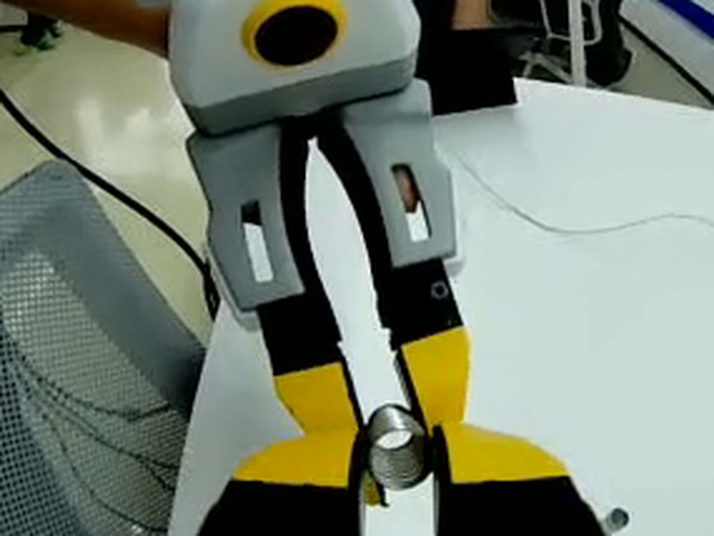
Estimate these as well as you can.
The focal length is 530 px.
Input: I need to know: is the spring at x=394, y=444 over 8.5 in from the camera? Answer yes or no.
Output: no
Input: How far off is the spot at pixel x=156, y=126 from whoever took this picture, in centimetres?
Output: 202 cm
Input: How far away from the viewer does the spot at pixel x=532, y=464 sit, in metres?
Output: 0.09 m
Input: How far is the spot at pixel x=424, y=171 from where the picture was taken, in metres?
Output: 0.16 m
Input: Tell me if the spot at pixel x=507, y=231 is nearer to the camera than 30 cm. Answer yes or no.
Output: no
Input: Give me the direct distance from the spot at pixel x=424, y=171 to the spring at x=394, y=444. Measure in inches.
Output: 3 in
